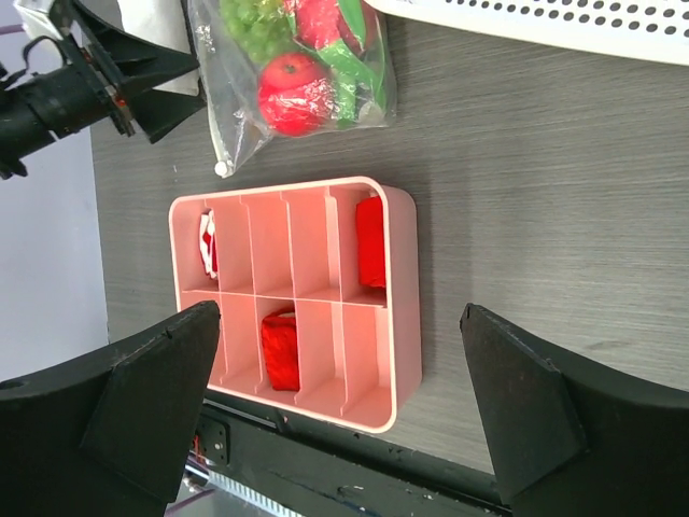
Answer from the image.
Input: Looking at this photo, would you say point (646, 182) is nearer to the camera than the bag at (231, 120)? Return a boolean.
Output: true
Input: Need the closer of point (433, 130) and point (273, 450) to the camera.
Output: point (433, 130)
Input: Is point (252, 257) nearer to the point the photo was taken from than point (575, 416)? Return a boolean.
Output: false
